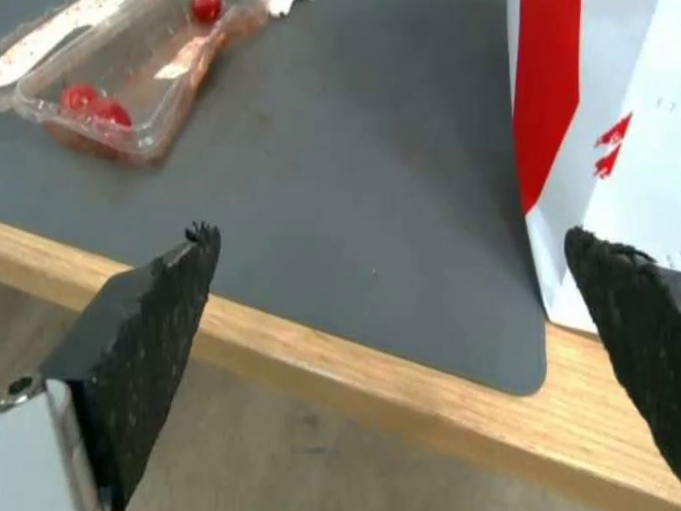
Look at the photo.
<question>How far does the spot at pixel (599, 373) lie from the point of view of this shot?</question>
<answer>20.3 centimeters.</answer>
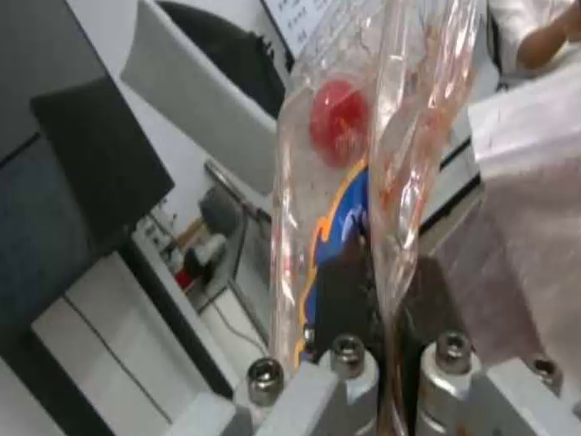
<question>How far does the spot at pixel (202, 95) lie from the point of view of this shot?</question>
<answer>139.4 centimeters.</answer>
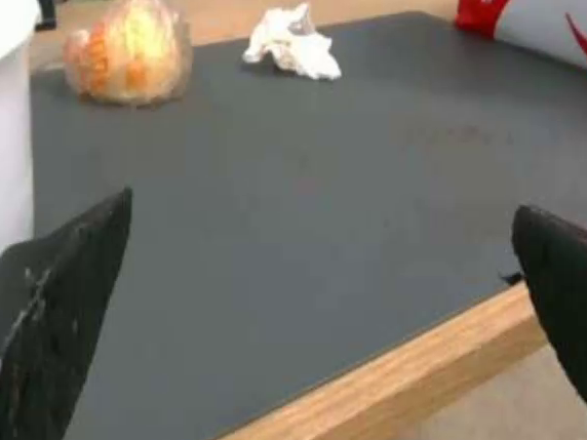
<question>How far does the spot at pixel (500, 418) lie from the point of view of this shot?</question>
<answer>119.3 centimeters.</answer>
